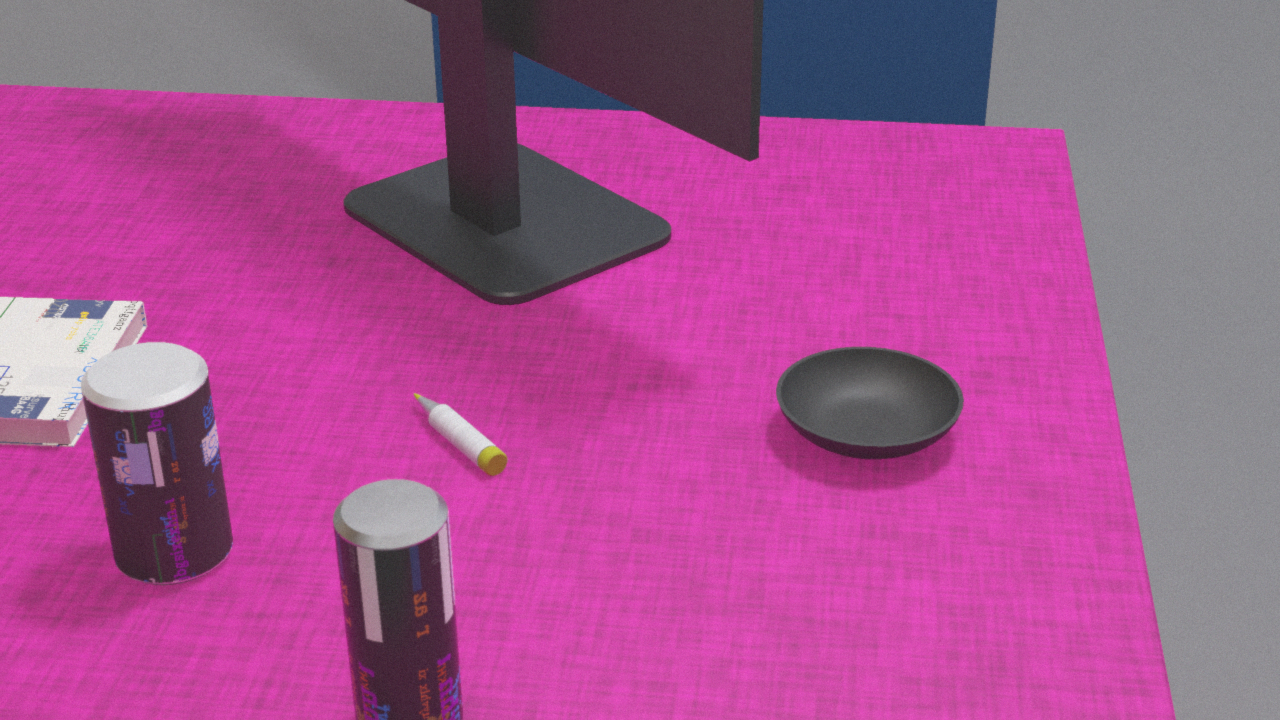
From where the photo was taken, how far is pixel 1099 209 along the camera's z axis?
9.150 ft

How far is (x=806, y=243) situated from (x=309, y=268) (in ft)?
1.20

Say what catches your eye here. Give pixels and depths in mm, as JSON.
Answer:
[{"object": "bowl", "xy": [869, 401], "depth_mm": 1167}]

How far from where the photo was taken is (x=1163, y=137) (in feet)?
9.88

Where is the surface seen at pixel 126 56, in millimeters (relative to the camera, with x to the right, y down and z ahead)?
(-933, -551, 3341)

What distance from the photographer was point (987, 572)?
1.02 meters

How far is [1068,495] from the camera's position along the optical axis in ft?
3.56

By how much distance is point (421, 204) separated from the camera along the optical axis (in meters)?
1.40

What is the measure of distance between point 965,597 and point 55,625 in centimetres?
49.2

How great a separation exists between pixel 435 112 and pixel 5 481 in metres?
0.58

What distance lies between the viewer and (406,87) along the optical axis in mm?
3210

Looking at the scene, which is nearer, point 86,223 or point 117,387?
point 117,387

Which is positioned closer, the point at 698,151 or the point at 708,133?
the point at 708,133

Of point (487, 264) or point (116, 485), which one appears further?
point (487, 264)

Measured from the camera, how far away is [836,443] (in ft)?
3.57

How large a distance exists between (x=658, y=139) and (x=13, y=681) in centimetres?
75.0

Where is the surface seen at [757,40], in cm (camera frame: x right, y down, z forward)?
(7.0, -19.1, 110.1)

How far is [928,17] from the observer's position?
2.68 metres
